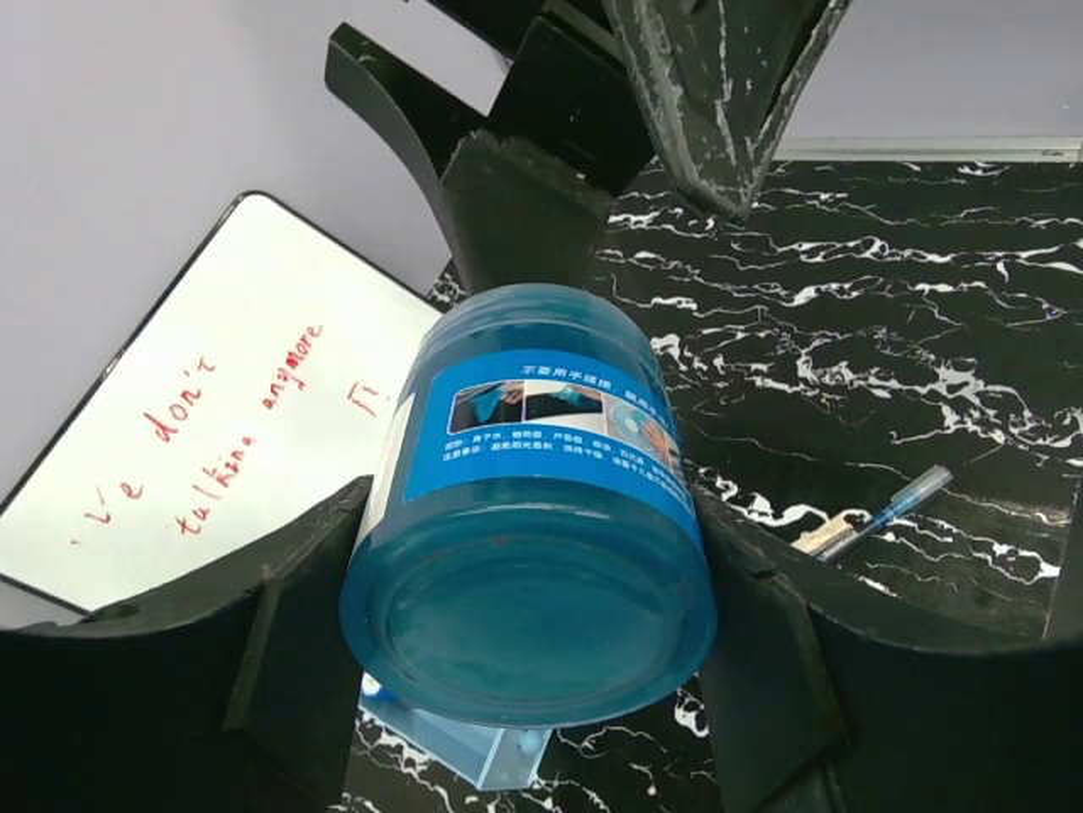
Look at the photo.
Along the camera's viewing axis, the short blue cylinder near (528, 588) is 102 millimetres out.
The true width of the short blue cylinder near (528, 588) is 55 millimetres.
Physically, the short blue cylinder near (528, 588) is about 89 millimetres in length.
